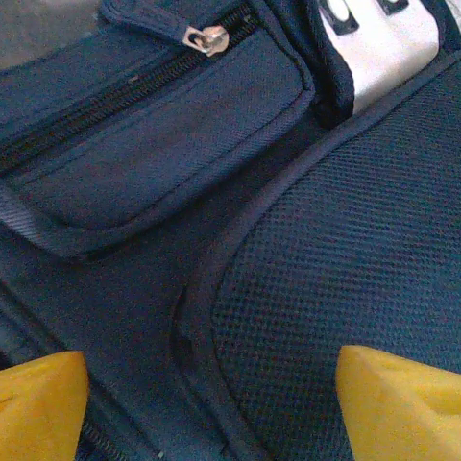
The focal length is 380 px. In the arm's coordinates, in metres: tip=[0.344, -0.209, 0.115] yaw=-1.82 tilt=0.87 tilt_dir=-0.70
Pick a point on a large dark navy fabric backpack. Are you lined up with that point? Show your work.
Large dark navy fabric backpack: pixel (112, 149)
Spot straight below the gripper: (212, 367)
Gap right in the picture: about -0.025 m
Gap up in the picture: about 0.064 m
Picture right, in the arm's axes = (cos(yaw), sin(yaw)) = (cos(-1.82), sin(-1.82)) = (-0.247, -0.969)
Picture up, in the arm's axes = (-sin(yaw), cos(yaw)) = (0.969, -0.247)
Move = gap right * picture right + gap up * picture up = -0.025 * (-0.247, -0.969) + 0.064 * (0.969, -0.247) = (0.068, 0.008) m
New position = tip + move = (0.344, -0.209) + (0.068, 0.008) = (0.412, -0.201) m
Length of the move = sqrt(0.068^2 + 0.008^2) = 0.068 m
Lined up (within 0.02 m)? 0.068 >= 0.02, so no
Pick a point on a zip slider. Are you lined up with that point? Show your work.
Zip slider: pixel (196, 40)
Spot straight below the gripper: (212, 367)
Gap right in the picture: about 0.000 m
Gap up in the picture: about 0.110 m
Picture right, in the arm's axes = (cos(yaw), sin(yaw)) = (cos(-1.82), sin(-1.82)) = (-0.247, -0.969)
Picture up, in the arm's axes = (-sin(yaw), cos(yaw)) = (0.969, -0.247)
Move = gap right * picture right + gap up * picture up = 0.000 * (-0.247, -0.969) + 0.110 * (0.969, -0.247) = (0.107, -0.027) m
New position = tip + move = (0.344, -0.209) + (0.107, -0.027) = (0.451, -0.236) m
Length of the move = sqrt(0.107^2 + (-0.027)^2) = 0.110 m
Lined up (within 0.02 m)? 0.110 >= 0.02, so no
